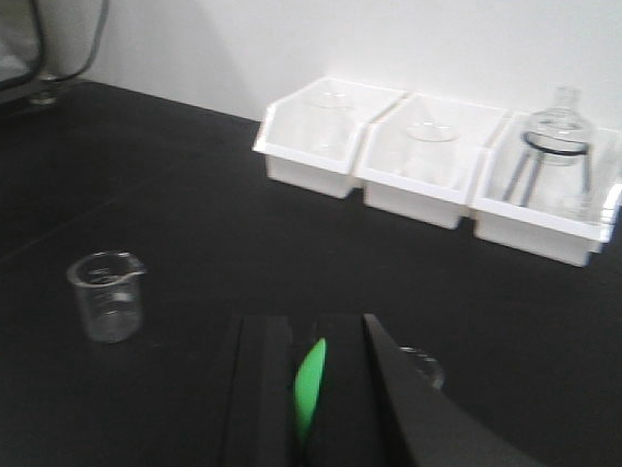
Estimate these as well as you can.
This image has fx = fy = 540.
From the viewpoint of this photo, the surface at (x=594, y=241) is 658 mm away.
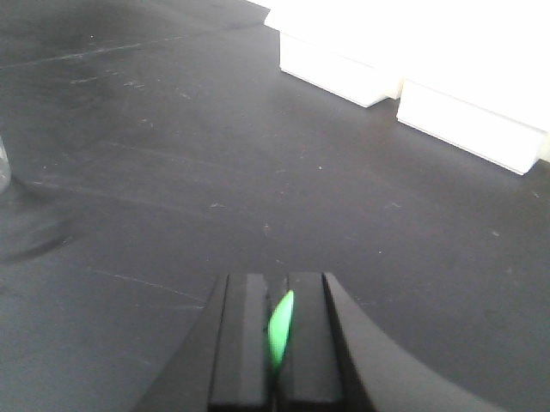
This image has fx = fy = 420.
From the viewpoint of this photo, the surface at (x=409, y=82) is 385 mm away.
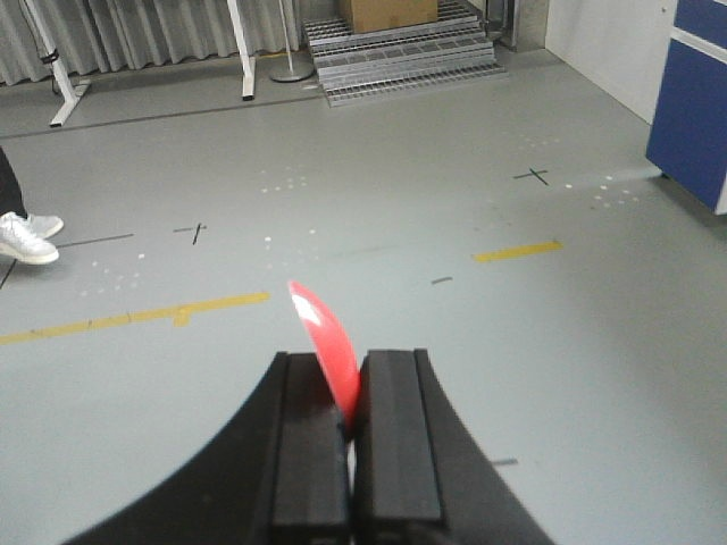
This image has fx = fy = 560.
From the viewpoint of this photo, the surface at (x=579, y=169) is 2118 mm away.
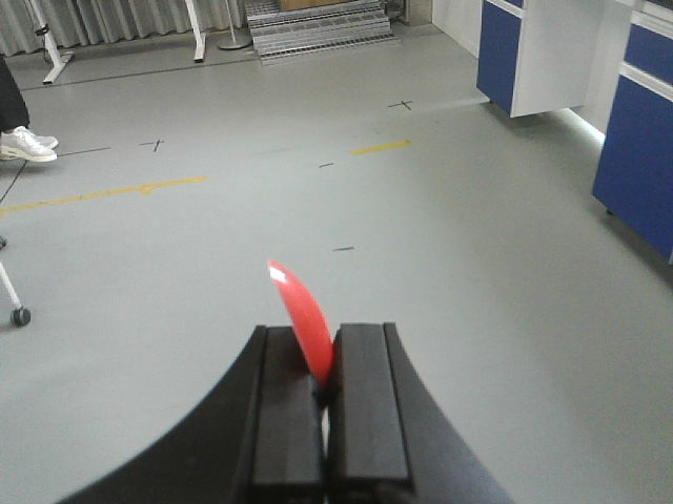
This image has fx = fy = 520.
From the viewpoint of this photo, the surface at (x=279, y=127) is 2640 mm away.
